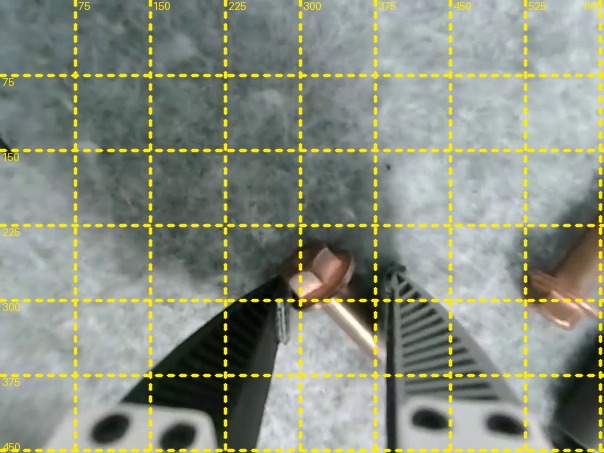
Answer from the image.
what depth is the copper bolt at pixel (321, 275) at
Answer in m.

About 0.112 m.

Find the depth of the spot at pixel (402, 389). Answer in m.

I'd estimate 0.083 m.

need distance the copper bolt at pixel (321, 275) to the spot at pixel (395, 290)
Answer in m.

My estimate is 0.020 m.

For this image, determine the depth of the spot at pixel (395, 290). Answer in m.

It's 0.111 m away.

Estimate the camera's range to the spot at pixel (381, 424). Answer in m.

The depth is 0.133 m.

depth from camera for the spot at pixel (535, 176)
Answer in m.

0.117 m from the camera.

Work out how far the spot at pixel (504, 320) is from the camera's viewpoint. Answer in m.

Looks like 0.127 m.

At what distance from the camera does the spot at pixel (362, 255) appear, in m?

The depth is 0.118 m.

